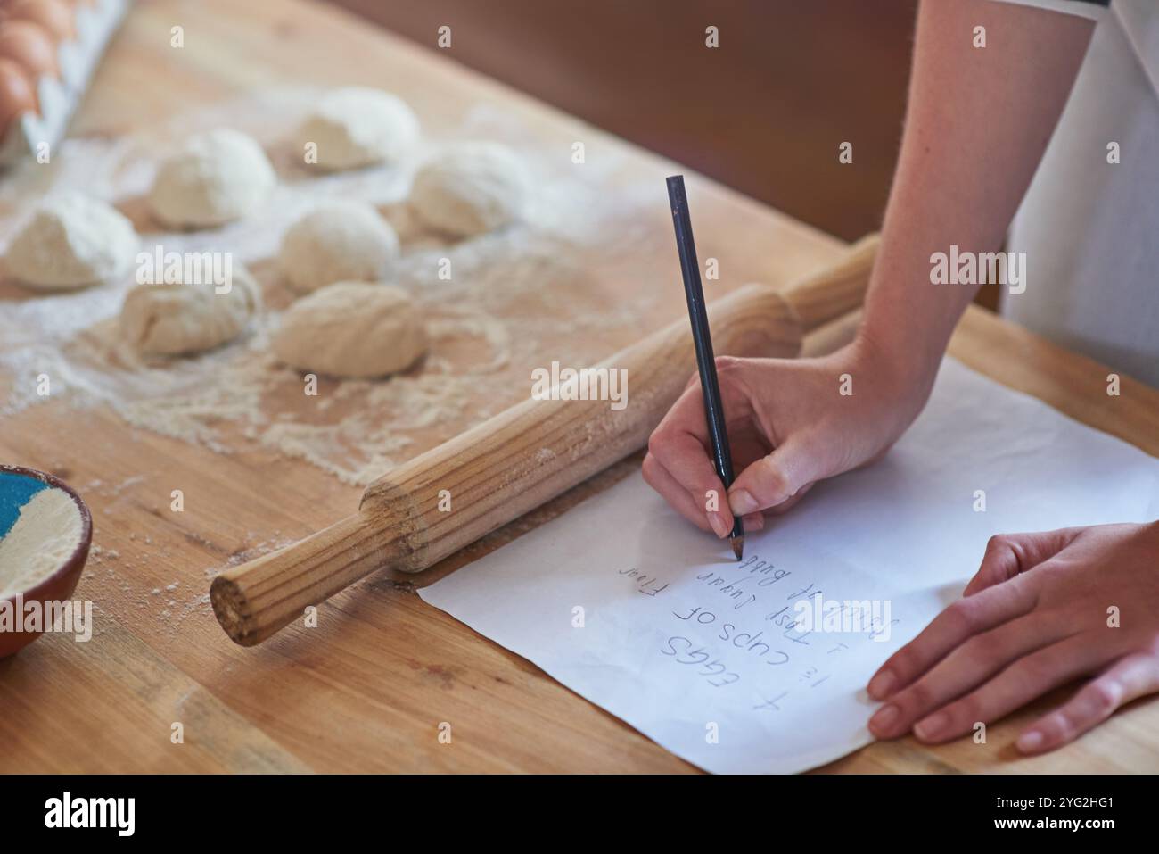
Along the viewing direction, how far away is the ball of dough at (351, 331)? I need it in cm. Round it.
Looks like 93 centimeters.
Tell me the distance from the camera to point (715, 551). I need it in cm. Round it.
Somewhere near 80 centimeters.
What's the depth to the wooden rolling pin at (521, 459)? I need it in cm. Round it.
I'd estimate 80 centimeters.
Based on this photo, what's the distance between the black pencil at (702, 346) and the ball of dough at (351, 331)? I need it in cm. Round it.
I get 24 centimeters.
